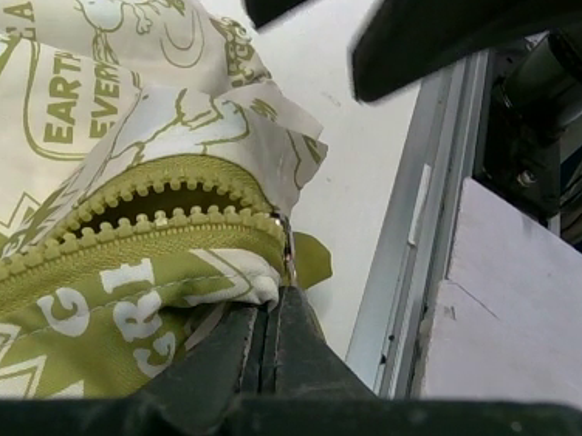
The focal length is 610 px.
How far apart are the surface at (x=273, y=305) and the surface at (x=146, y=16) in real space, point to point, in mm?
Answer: 195 mm.
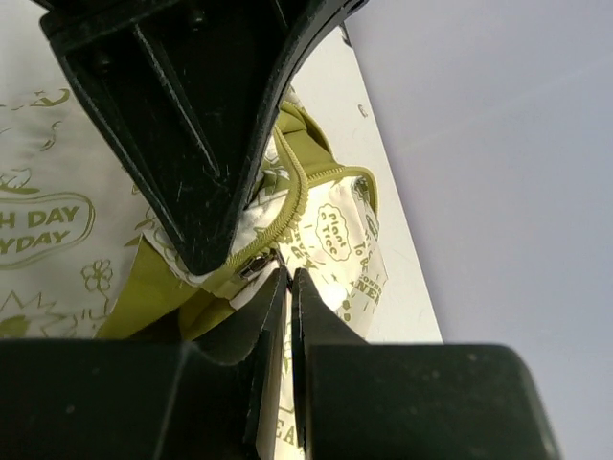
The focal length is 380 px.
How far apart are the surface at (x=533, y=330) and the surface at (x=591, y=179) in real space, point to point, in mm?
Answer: 245 mm.
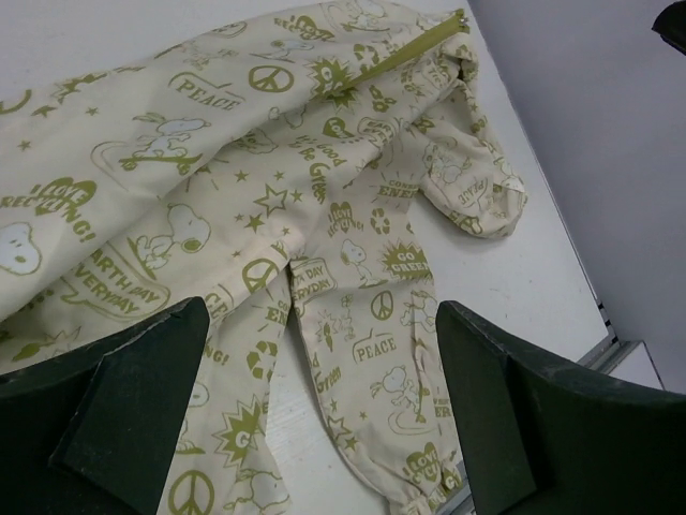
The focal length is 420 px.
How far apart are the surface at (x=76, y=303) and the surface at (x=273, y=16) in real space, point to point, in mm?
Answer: 275 mm.
